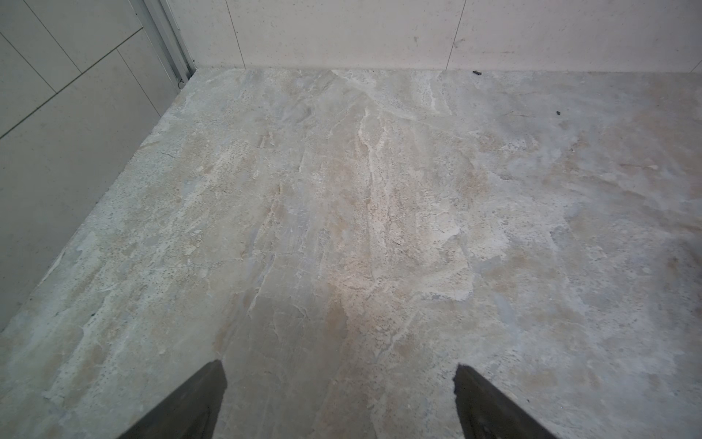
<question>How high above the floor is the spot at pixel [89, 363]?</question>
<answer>0.000 meters</answer>
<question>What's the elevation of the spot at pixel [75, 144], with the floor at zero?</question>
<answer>0.025 meters</answer>
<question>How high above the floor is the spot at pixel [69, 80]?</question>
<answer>0.053 meters</answer>
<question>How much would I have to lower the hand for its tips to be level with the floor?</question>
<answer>0.054 meters</answer>
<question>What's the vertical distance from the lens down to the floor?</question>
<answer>0.161 meters</answer>
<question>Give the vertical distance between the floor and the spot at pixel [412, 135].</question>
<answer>0.000 meters</answer>
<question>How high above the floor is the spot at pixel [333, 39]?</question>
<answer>0.025 meters</answer>
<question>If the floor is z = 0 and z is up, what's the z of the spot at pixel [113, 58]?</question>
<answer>0.046 meters</answer>
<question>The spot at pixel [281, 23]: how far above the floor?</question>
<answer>0.042 meters</answer>
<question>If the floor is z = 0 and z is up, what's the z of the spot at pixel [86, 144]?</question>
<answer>0.020 meters</answer>
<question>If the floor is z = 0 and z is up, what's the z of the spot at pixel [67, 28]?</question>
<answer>0.078 meters</answer>
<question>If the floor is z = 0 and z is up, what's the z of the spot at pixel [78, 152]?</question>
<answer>0.020 meters</answer>
